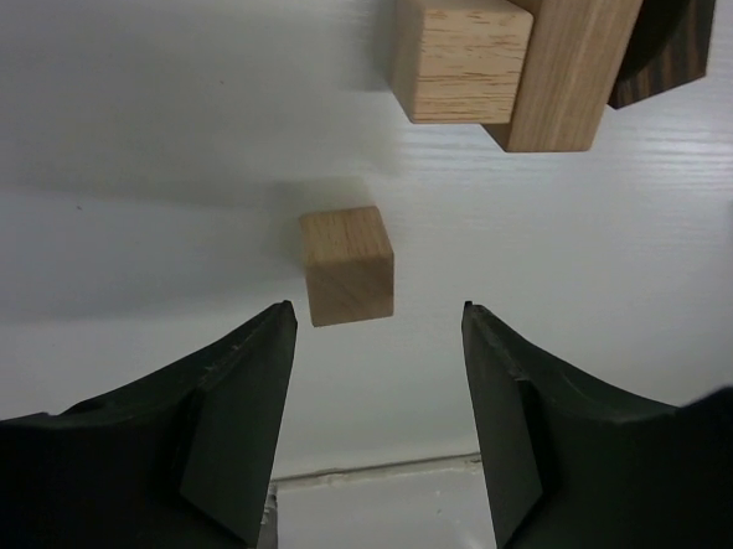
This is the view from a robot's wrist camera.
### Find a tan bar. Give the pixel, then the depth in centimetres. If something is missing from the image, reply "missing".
<574, 47>, 13 cm

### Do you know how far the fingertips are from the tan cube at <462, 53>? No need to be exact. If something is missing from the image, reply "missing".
8 cm

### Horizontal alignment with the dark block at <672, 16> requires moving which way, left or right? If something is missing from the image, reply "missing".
right

